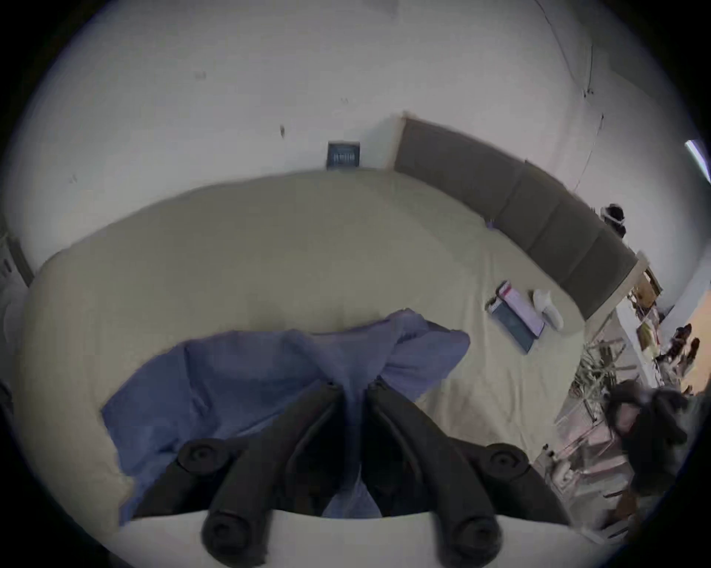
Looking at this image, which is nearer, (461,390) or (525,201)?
(461,390)

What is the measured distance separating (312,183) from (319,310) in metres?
0.53

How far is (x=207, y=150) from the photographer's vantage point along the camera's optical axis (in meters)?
0.56

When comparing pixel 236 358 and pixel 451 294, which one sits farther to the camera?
pixel 451 294

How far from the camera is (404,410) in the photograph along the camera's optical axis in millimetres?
71

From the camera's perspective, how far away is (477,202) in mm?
647

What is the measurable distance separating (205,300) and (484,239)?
2.341ft

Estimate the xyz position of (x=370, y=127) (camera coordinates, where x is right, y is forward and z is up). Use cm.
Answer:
(7.4, 86.7, 79.5)

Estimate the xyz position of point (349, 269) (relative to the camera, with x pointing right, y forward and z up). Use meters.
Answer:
(-0.012, 0.387, 0.030)

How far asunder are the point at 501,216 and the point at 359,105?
2.600 ft

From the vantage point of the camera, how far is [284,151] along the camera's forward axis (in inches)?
29.71

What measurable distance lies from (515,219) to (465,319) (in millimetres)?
472

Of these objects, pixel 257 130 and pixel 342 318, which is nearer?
pixel 342 318

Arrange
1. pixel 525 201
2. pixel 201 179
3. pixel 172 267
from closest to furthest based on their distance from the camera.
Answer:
pixel 172 267 → pixel 525 201 → pixel 201 179

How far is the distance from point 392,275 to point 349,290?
0.314 ft

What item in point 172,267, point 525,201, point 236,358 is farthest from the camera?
point 525,201

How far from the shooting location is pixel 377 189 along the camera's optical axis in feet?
2.28

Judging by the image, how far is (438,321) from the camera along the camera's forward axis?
13.41 inches

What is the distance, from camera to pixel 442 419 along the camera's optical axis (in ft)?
0.76

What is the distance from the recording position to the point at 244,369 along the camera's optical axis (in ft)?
0.60

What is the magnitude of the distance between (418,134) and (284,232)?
0.79 m

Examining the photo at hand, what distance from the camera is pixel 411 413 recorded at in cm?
6.9

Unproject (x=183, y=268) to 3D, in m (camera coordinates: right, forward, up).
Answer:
(-0.333, 0.315, 0.031)
